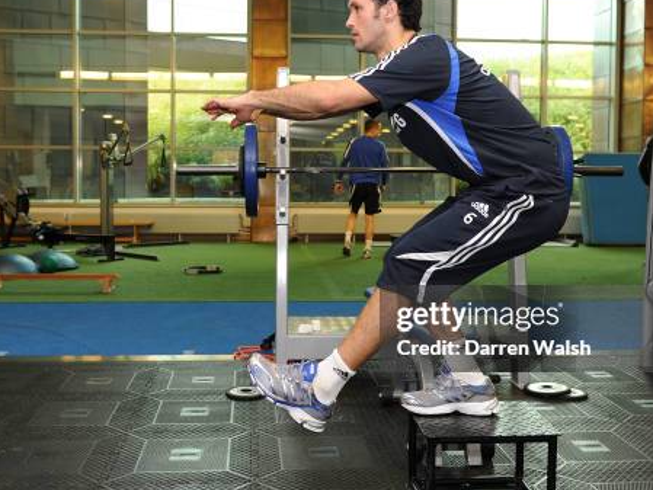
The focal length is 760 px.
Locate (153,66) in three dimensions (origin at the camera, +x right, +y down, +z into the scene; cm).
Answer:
(-260, -269, 1134)

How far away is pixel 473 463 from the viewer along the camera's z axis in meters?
2.44

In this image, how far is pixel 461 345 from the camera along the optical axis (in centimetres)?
236

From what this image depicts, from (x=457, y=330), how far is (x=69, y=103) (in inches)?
400

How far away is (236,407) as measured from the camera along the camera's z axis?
9.88 ft

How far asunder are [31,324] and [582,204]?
7.86 metres

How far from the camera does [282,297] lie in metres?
3.25

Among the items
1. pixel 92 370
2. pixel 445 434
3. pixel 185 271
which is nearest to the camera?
pixel 445 434

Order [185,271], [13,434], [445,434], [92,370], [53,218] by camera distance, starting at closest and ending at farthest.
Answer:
[445,434] < [13,434] < [92,370] < [185,271] < [53,218]

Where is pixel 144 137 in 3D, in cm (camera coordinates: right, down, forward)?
(-275, -163, 1144)

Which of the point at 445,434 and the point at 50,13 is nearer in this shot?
the point at 445,434

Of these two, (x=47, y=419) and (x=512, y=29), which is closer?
(x=47, y=419)

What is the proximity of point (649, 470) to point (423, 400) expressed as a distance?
2.55 ft

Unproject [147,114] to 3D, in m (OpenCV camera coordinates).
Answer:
(-2.71, -1.98, 11.42)

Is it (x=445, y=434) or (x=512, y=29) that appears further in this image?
(x=512, y=29)

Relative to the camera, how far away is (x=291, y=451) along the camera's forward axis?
2.53 m

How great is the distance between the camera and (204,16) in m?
11.2

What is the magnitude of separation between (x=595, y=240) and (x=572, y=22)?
12.0 feet

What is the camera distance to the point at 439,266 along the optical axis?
6.79ft

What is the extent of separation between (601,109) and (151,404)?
1039cm

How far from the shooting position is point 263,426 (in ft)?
9.15

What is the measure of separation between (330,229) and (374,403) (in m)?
7.73

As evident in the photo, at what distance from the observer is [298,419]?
2.17 m
